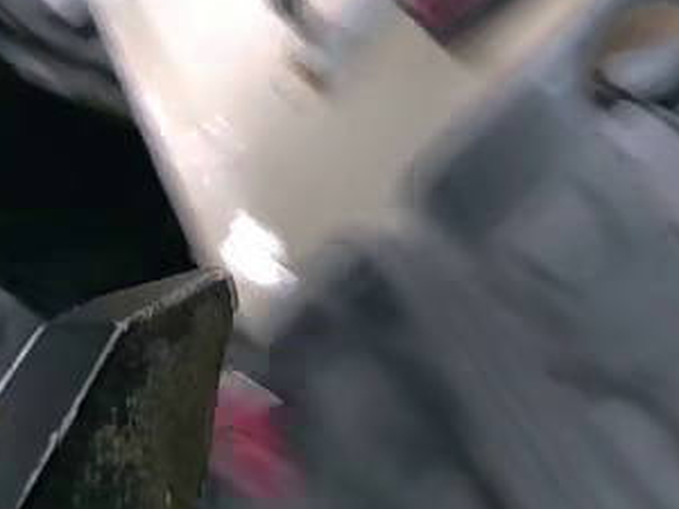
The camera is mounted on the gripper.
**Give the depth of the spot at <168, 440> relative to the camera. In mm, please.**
82 millimeters

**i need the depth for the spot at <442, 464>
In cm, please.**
24.1 centimeters

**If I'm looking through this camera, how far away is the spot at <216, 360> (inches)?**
3.9 inches

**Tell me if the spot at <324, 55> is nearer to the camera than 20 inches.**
yes

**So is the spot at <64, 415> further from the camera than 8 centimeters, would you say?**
no

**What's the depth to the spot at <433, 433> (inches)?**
9.8 inches

